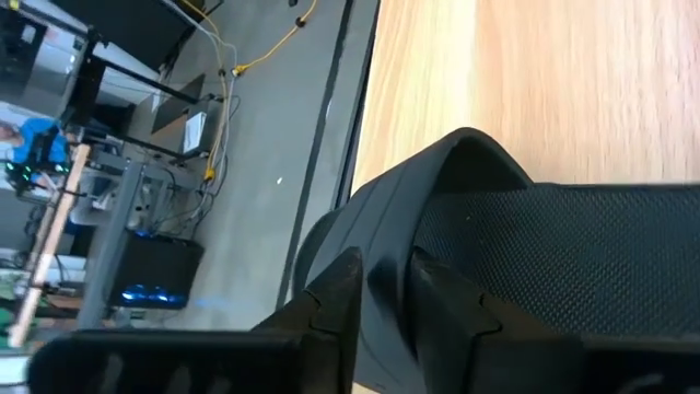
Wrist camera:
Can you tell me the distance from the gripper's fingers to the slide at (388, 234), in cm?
1.1 cm
